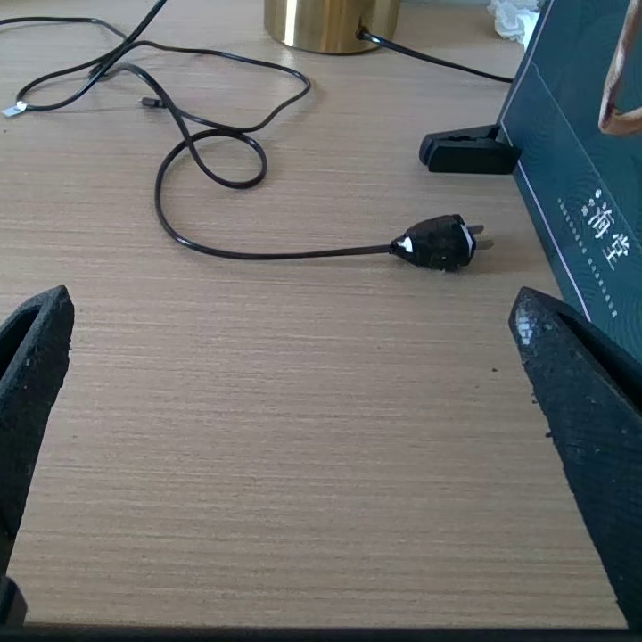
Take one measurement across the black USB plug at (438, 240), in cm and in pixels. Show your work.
Actual size ≈ 3.5 cm
Edge pixels: (427, 219), (453, 270)
Size in the image = √((453 − 427)² + (270 − 219)²) = 57 px
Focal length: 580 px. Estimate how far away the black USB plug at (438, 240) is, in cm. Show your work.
Distance from the camera = focal length × actual size / size in the image = 580 × 3.5 / 57 = 35.6 cm
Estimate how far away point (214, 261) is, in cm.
35.4
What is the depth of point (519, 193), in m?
0.409
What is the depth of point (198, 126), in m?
0.445
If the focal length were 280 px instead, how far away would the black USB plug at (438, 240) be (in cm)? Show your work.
Distance from the camera = focal length × actual size / size in the image = 280 × 3.5 / 57 = 17.2 cm
